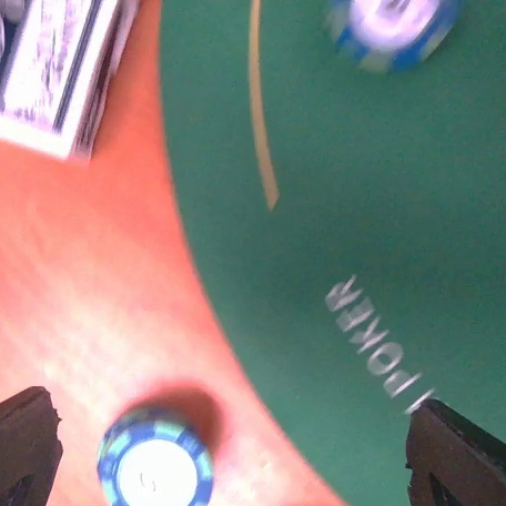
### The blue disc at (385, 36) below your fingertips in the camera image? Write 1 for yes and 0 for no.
0.

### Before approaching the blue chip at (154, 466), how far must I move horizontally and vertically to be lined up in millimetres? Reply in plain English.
Move 29 mm left and 56 mm down.

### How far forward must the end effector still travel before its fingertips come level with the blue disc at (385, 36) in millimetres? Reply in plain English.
88 mm ahead.

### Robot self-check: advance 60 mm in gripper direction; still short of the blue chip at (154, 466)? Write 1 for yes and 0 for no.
0

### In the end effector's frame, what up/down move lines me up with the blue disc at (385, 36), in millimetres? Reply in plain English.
Go 78 mm up.

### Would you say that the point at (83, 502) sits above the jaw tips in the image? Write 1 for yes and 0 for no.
0.

